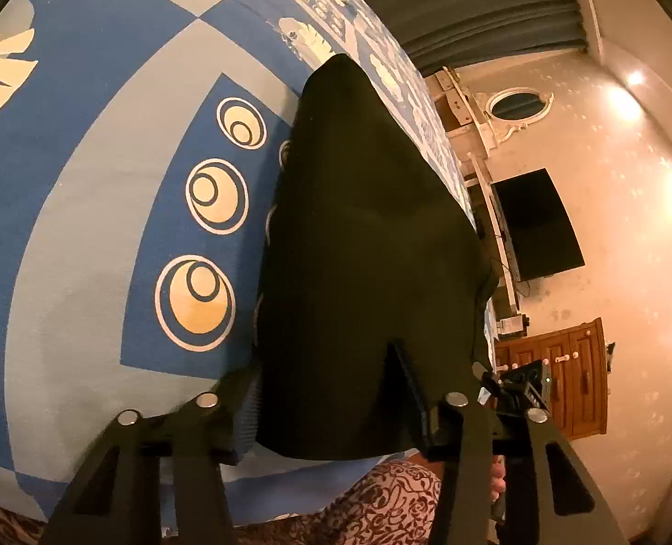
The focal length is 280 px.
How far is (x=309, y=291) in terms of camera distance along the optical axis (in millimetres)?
112

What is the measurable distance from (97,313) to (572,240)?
6.904 ft

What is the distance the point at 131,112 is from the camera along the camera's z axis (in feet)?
0.262

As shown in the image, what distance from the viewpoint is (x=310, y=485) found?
0.117m

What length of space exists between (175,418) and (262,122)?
15.5 cm

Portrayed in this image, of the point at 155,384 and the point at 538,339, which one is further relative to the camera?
the point at 538,339

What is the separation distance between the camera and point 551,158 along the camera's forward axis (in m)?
1.777

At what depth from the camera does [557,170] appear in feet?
5.662

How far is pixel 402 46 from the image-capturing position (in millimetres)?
2193

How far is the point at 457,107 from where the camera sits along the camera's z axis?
2057 mm

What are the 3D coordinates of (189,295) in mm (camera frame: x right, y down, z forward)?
(-54, 9, 94)

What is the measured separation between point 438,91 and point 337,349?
305.6cm

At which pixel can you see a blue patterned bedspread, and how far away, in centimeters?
(101, 243), 6.8 centimeters

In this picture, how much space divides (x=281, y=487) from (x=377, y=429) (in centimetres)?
5.4

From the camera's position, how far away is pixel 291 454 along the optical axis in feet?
0.302

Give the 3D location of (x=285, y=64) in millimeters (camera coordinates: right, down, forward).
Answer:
(-40, -172, 185)

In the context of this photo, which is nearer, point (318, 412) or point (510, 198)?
point (318, 412)

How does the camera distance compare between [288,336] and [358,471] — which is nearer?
[288,336]
